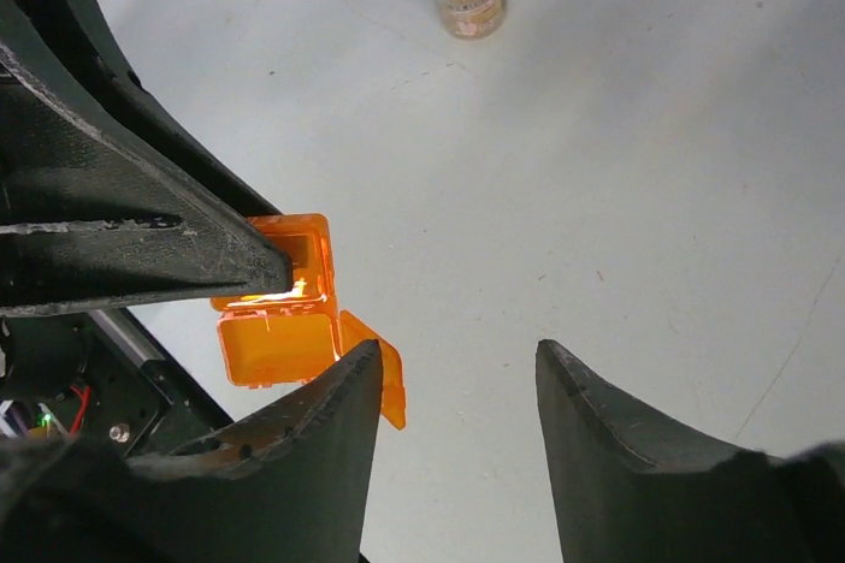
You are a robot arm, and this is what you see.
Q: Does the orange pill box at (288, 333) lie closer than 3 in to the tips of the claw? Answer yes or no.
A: yes
